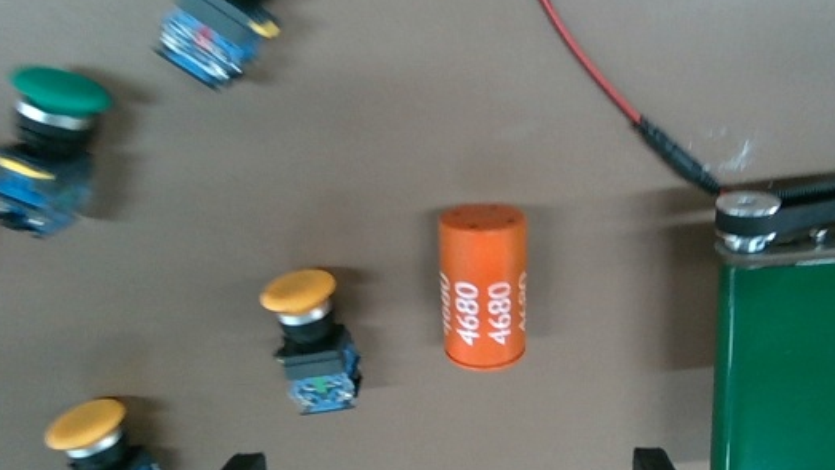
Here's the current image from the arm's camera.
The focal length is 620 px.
After rotating the image a quarter turn to the left, would the printed orange cylinder at column 482, row 237 sit below or above the yellow-orange-capped button at column 79, row 429? Answer: above
From the camera's view, would pushing the printed orange cylinder at column 482, row 237 on its left side make it slide toward the yellow-orange-capped button at column 79, row 429? Answer: no
